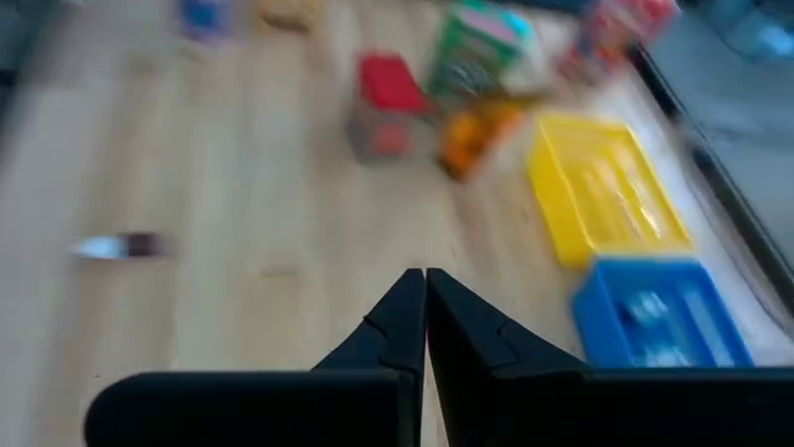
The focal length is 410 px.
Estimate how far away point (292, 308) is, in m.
0.30
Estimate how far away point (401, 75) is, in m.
0.34
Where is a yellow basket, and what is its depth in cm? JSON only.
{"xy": [611, 215], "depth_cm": 42.4}
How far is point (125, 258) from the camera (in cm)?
29.3
